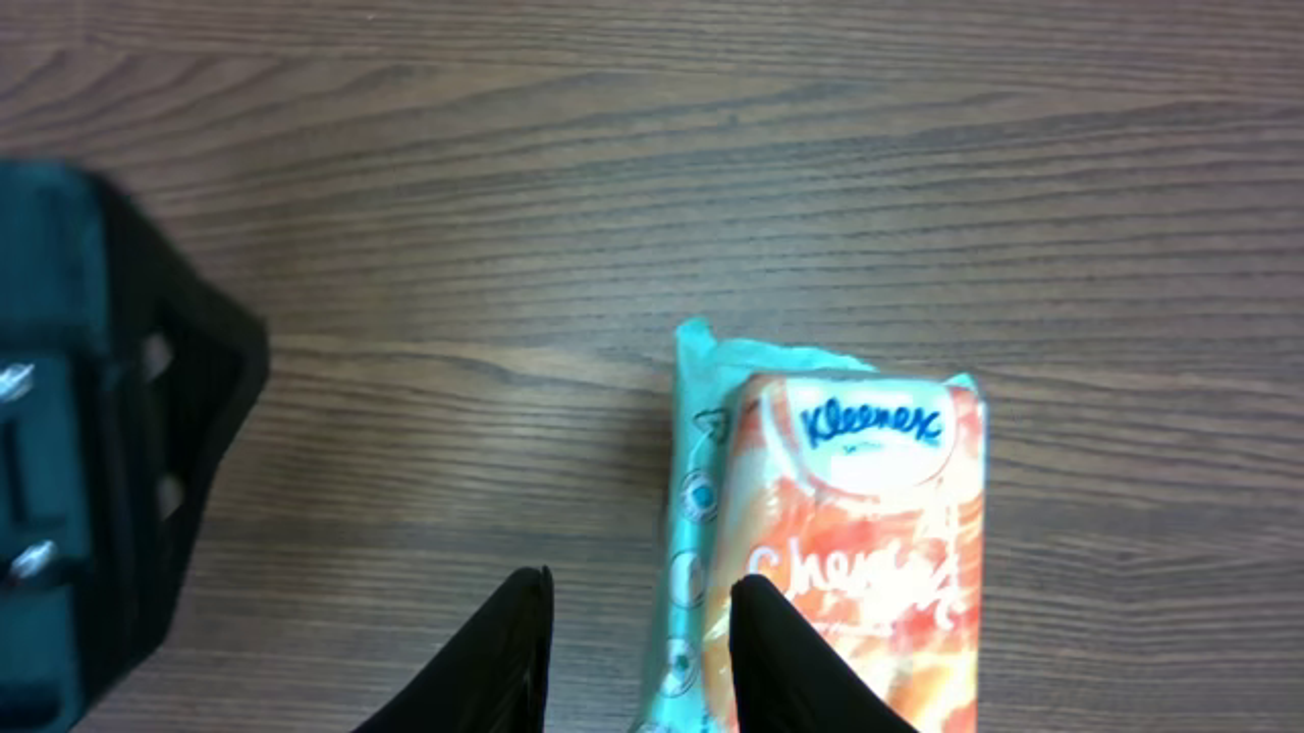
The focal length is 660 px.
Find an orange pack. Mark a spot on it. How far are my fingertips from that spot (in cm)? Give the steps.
Where the fingertips would meet: at (645, 606), depth ≈ 9.5 cm
Orange pack: at (858, 450), depth ≈ 13.7 cm
Forward = object depth − fingertip depth = 13.7 − 9.5 = 4.2 cm
Right of the fingertips ≈ 4.4 cm
Down from the fingertips ≈ -1.7 cm
Total distance = √(forward² + right² + down²) = √(4.2² + 4.4² + (-1.7)²) = 6.3 cm
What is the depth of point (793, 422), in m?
0.138
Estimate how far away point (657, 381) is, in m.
0.267
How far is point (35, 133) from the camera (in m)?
0.275
